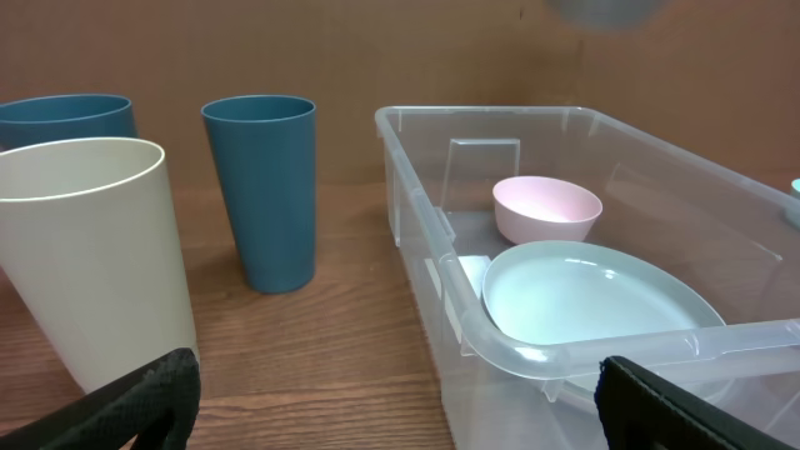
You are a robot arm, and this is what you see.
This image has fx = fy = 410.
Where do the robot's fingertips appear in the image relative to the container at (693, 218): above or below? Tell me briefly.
In the image, the robot's fingertips are below the container at (693, 218).

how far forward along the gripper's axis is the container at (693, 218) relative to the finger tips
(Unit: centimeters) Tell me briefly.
About 25.4 centimetres along the axis.

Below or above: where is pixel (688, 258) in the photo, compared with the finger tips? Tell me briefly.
Pixel (688, 258) appears above the finger tips in the photo.

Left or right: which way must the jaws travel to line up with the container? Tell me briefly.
The container? right.

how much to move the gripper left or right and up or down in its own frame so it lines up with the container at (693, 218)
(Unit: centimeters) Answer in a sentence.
It's 25.9 centimetres right and 7.9 centimetres down.

